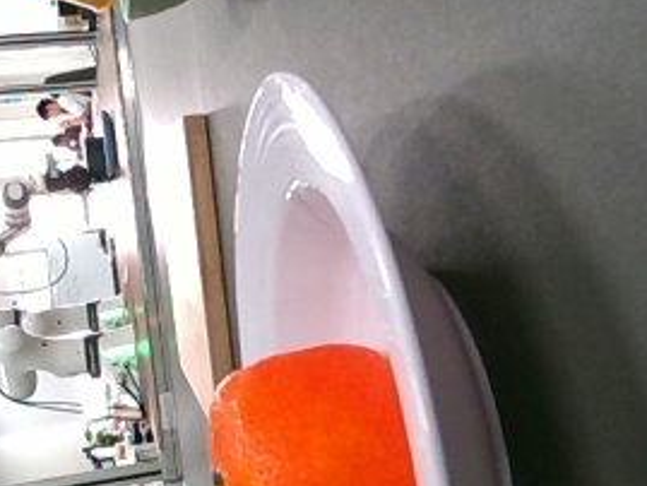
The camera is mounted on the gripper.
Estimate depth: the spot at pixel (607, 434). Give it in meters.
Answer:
Looks like 0.169 m.
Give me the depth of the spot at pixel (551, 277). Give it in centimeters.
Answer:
About 18.3 cm.
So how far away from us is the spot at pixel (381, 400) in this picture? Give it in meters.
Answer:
Somewhere near 0.238 m.
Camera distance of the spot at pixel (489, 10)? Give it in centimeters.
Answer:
It's 19.6 cm away.
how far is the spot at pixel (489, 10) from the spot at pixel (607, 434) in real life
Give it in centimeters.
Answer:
They're about 9.0 cm apart.
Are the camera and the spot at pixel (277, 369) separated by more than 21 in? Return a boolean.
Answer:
false
